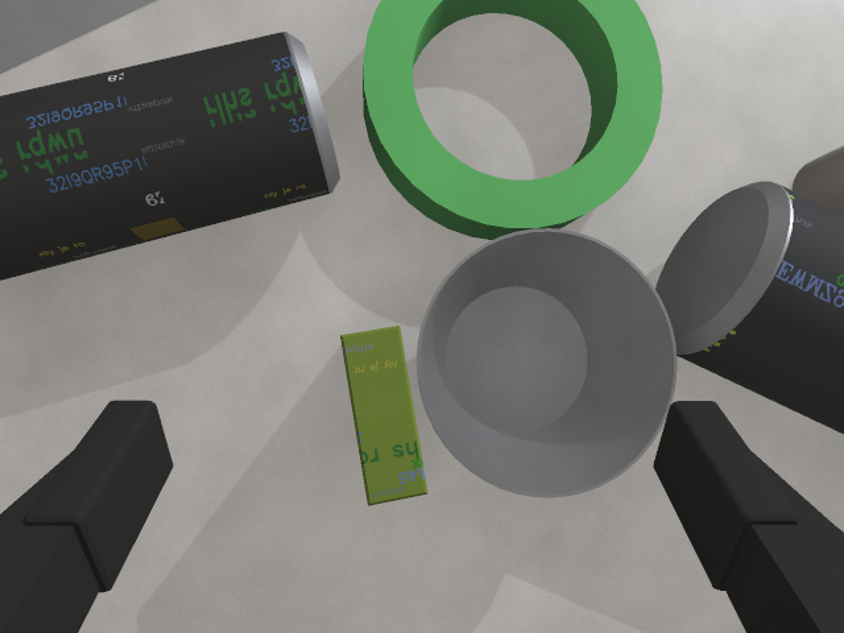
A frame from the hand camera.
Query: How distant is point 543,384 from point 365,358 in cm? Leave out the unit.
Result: 9
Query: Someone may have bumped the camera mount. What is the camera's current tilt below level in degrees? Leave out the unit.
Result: 83
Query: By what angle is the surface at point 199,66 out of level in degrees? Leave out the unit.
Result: 29
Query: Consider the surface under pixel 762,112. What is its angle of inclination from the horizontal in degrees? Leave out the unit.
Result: 0
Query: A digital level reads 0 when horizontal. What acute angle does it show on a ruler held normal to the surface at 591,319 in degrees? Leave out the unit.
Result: 25
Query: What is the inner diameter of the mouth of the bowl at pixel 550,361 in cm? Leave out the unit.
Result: 8
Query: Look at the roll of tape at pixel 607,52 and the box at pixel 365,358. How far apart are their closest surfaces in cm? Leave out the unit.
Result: 5
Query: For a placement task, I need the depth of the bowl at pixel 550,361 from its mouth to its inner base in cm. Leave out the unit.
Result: 4
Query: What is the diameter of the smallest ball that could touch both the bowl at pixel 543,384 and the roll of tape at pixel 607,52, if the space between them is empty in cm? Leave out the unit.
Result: 1
